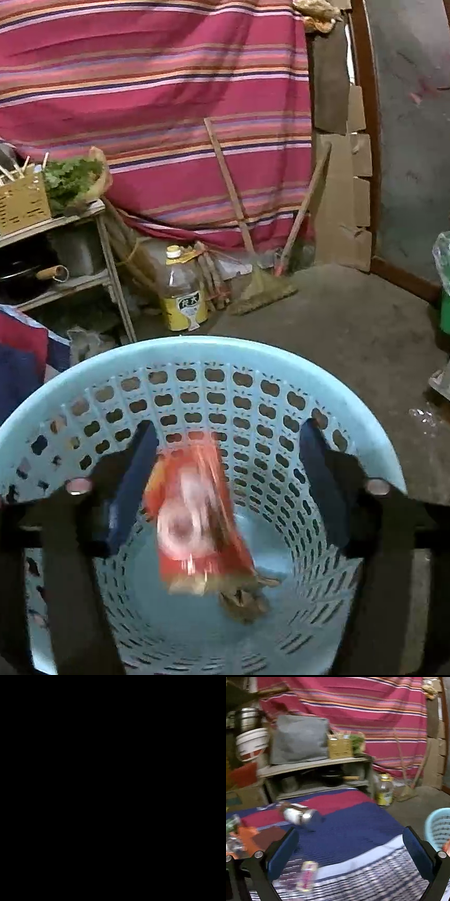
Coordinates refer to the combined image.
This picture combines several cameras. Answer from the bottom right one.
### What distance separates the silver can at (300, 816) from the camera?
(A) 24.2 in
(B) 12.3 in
(B)

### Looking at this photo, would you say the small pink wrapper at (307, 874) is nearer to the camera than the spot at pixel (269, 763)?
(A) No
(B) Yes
(B)

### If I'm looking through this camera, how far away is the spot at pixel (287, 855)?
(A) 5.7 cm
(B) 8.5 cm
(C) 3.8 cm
(B)

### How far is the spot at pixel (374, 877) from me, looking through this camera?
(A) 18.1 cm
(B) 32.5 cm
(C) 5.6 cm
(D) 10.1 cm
(A)

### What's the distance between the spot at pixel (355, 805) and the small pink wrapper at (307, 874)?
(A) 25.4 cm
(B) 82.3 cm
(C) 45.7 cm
(A)

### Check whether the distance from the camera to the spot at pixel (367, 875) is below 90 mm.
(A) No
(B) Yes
(A)

